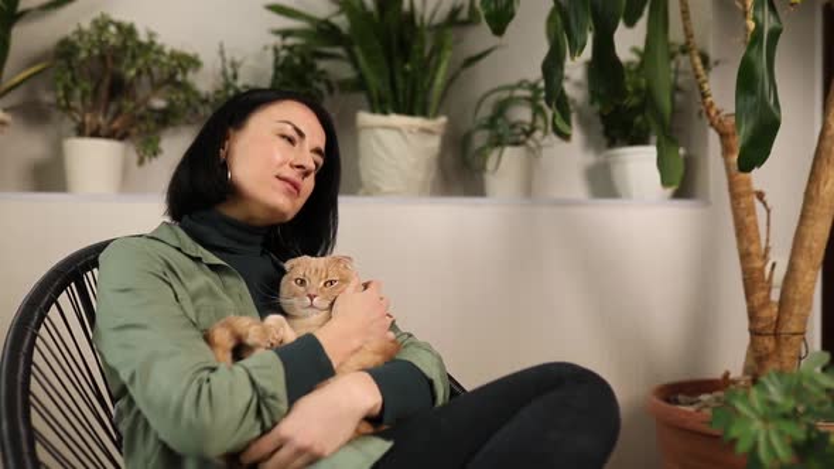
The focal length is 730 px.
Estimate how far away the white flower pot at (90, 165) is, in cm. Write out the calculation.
Edges: (63, 162), (125, 162)
Real size ≈ 14.5 cm
Size in pixels = 125 − 63 = 62 px
Distance from the camera = focal length × real size ÷ size in pixels = 730 × 14.5 ÷ 62 = 170.7 cm
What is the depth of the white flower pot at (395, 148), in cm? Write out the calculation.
Edges: (356, 127), (446, 127)
Real size ≈ 23.2 cm
Size in pixels = 446 − 356 = 90 px
Distance from the camera = focal length × real size ÷ size in pixels = 730 × 23.2 ÷ 90 = 188.2 cm
